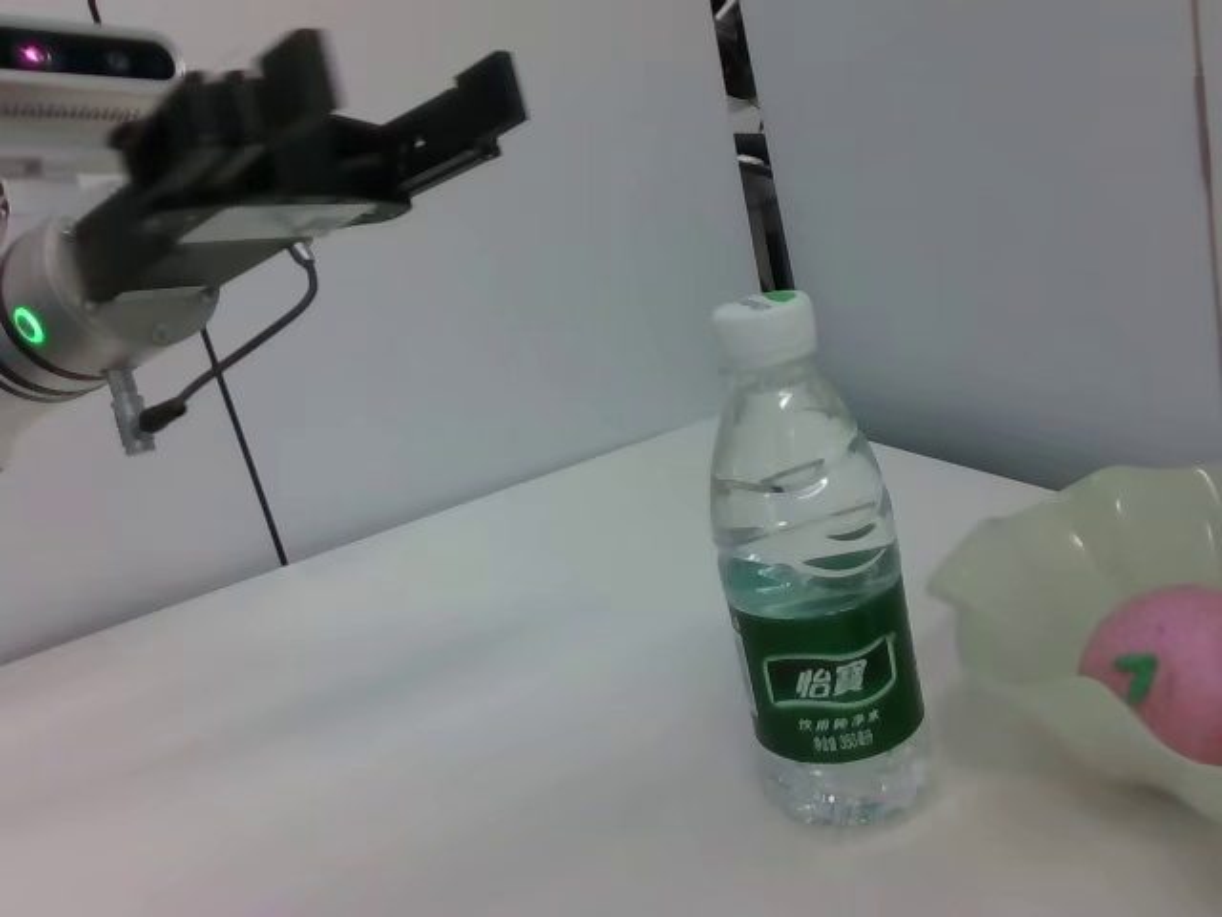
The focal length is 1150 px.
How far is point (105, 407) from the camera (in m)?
0.738
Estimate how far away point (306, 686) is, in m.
0.600
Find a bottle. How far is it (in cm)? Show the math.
Position in the image: (804, 524)
Edges: (766, 296), (851, 824)
Apparent size = √((851 - 766)² + (824 - 296)²) = 535 px
Physical size ≈ 17.9 cm
Depth = focal length × physical size / apparent size = 1150 × 17.9 / 535 = 38.5 cm
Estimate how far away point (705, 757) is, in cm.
45.6
